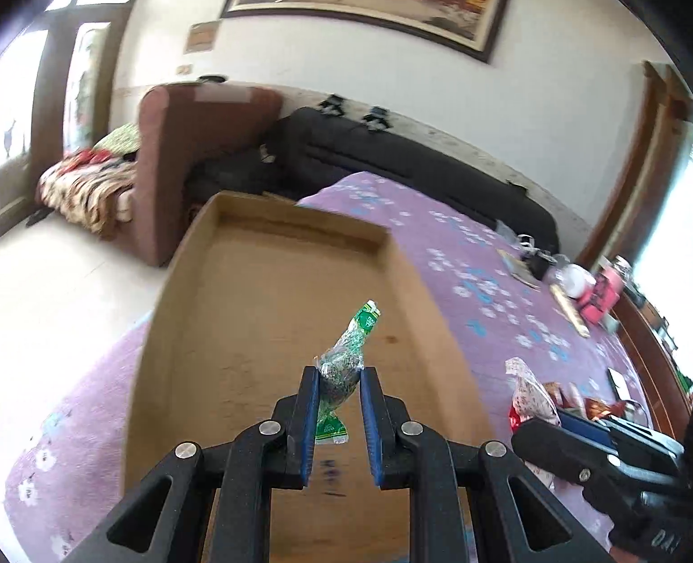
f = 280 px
### Estimate depth: the point at (243,138). Measure in m.
1.315

### Where in the image can you see a flat brown cardboard box?
(270,244)

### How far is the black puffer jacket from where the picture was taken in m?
Not visible.

